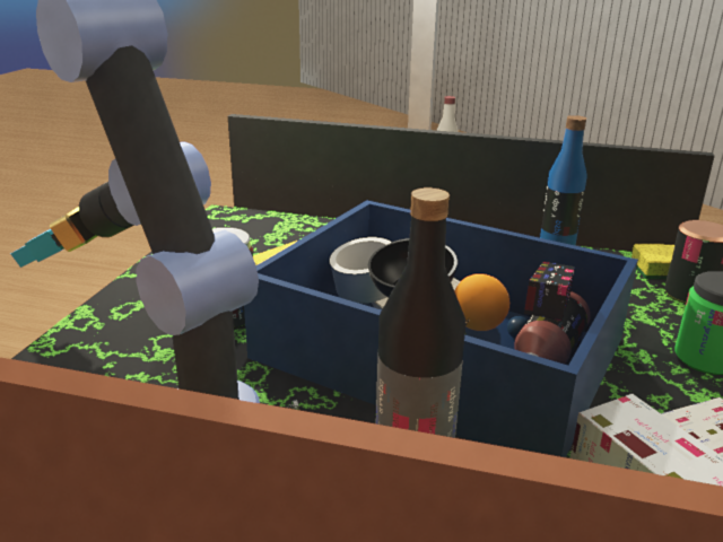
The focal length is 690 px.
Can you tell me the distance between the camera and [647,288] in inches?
42.06

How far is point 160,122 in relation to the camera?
633 mm

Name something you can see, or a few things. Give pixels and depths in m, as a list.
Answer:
- can (694, 256): 0.990 m
- bottle (566, 186): 1.112 m
- box (549, 290): 0.740 m

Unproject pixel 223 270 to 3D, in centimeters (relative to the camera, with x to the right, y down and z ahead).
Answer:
(-13.0, -0.1, 64.5)

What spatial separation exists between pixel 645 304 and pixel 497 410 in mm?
433

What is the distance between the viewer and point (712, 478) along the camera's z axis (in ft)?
1.95

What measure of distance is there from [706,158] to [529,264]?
50.1cm

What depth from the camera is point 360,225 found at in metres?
1.04

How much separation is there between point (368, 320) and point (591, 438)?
0.26 metres

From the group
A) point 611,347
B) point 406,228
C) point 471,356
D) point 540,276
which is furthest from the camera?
point 406,228

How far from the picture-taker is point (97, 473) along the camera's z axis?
392 mm

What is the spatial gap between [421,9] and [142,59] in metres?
2.31

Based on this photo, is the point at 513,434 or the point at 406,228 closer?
the point at 513,434

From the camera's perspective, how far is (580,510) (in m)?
0.32

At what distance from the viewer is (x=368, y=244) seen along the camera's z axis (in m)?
0.97

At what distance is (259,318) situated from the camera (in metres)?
0.84

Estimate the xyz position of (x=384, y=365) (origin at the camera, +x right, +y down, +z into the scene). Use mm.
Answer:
(20, 82, 600)

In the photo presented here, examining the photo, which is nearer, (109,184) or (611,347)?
(109,184)
